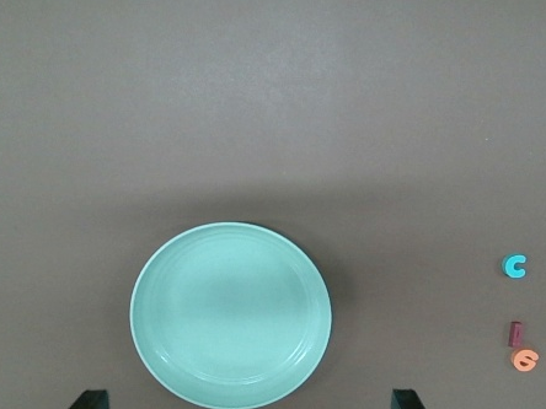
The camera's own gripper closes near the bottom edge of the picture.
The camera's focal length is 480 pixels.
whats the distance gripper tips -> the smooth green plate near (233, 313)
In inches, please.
12.9 inches
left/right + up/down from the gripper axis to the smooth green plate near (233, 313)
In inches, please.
1.6 inches to the left, 2.4 inches down
